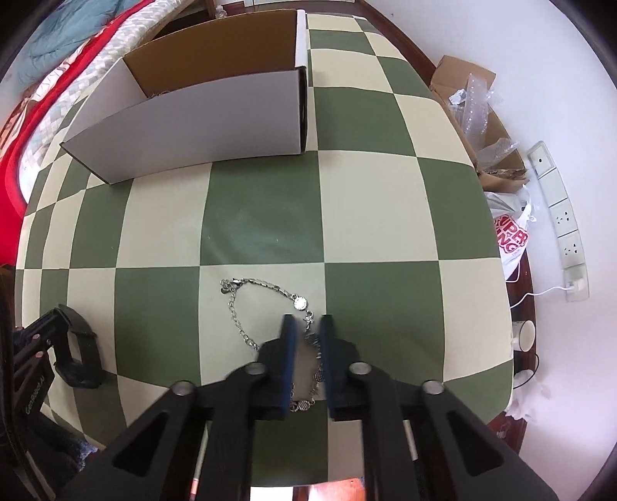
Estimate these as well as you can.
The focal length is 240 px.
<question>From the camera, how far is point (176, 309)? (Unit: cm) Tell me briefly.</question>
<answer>Maybe 12.8 centimetres.</answer>
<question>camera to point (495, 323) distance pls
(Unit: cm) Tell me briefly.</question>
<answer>Estimated at 12.5 centimetres.</answer>
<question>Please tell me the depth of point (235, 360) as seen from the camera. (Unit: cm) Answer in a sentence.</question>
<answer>The camera is 12.2 centimetres from point (235, 360).</answer>
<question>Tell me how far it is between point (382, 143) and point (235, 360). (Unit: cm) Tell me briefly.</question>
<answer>Straight line: 17.5 centimetres.</answer>
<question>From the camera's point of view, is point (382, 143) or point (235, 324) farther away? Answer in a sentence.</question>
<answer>Point (382, 143) is further.</answer>
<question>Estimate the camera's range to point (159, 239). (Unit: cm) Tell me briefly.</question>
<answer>Looks like 13.7 centimetres.</answer>
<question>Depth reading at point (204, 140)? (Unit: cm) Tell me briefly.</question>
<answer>Roughly 12.6 centimetres from the viewpoint.</answer>
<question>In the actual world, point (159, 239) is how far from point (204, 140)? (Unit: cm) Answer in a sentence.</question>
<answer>They're about 7.2 centimetres apart.</answer>
